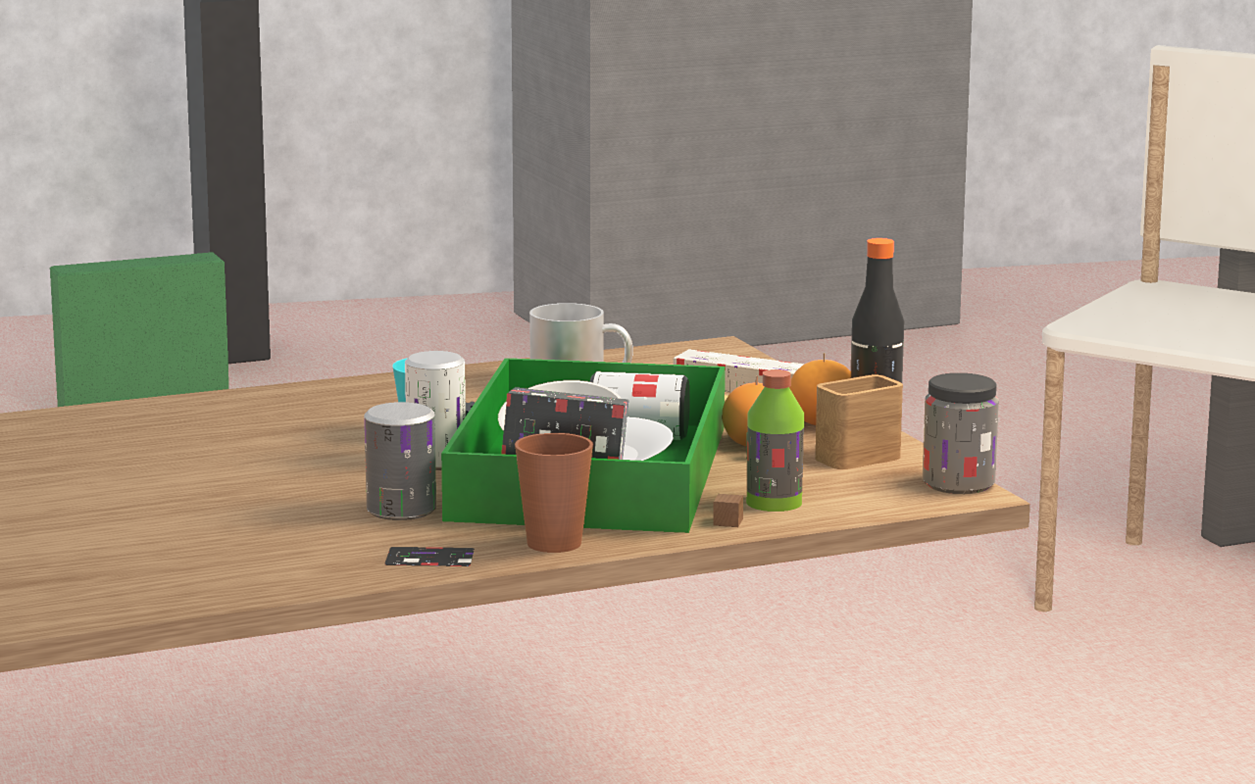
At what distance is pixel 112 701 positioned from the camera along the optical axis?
392.0cm

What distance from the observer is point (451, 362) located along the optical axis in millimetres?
2976

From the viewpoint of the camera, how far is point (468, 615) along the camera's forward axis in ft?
13.976

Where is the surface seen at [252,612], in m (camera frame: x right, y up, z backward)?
(-0.359, -0.211, -2.581)

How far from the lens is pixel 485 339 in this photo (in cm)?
588.8

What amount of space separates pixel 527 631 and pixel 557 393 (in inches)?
53.80

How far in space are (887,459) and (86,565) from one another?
905 millimetres

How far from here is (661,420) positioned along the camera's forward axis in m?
3.053

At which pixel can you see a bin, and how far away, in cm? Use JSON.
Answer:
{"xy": [858, 421], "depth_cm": 300.1}

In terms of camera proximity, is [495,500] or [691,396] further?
[691,396]

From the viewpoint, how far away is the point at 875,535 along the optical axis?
9.297 feet

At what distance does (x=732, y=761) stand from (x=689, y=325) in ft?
7.039

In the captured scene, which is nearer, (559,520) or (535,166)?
(559,520)

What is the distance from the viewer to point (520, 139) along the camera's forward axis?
5950 mm

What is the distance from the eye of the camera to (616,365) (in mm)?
3150

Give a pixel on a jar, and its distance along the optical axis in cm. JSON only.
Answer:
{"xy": [960, 433], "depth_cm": 290.1}

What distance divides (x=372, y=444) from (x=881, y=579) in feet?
5.801

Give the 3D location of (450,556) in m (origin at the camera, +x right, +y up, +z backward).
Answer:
(-0.179, -0.166, -2.724)

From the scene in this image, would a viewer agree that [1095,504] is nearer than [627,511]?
No
